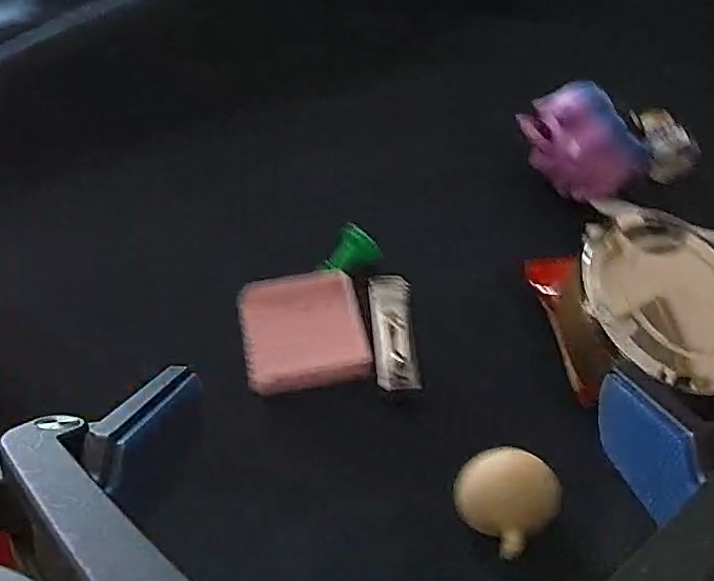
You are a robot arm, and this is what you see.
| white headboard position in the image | not in this picture |
